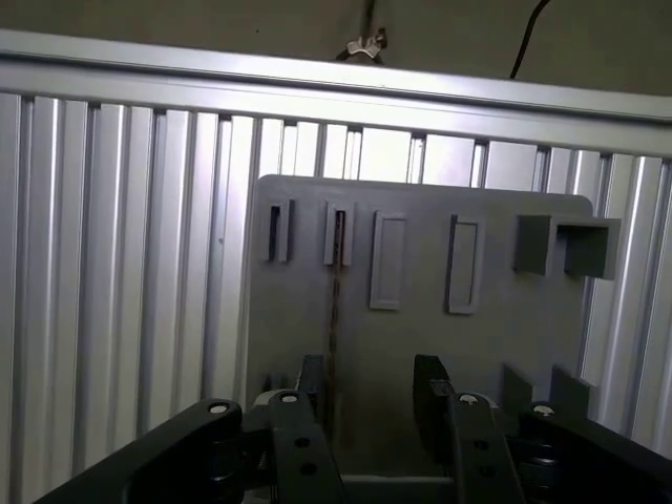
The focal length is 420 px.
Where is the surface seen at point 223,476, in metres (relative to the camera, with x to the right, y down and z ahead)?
(-0.027, 0.053, 0.099)

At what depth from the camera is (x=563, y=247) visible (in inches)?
9.99

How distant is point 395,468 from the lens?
0.26m

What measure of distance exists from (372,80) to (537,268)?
0.476ft

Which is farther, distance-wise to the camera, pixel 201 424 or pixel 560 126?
pixel 560 126

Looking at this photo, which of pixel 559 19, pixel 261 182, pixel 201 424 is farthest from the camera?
pixel 559 19

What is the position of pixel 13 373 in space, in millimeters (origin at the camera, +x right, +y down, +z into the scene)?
(-206, 74, 261)

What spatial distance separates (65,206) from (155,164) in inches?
2.42

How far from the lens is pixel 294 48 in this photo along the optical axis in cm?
96.5

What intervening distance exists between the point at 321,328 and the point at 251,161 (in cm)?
11.1

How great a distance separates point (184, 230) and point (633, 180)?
0.931 ft

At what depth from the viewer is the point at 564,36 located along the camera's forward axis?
968 mm

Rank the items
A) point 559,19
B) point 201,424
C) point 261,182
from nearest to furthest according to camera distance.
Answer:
1. point 201,424
2. point 261,182
3. point 559,19

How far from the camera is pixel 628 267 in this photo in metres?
0.26

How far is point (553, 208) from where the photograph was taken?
25.0cm

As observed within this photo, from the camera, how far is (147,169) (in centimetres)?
25.3

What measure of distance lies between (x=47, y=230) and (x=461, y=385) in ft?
0.90

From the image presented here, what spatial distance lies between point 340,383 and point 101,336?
154 mm

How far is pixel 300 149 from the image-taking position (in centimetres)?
25.3

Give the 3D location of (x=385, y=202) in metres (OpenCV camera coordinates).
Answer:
(0.029, -0.032, 0.246)

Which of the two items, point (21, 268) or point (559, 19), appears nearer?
point (21, 268)

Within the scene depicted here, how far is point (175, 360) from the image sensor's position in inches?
10.32
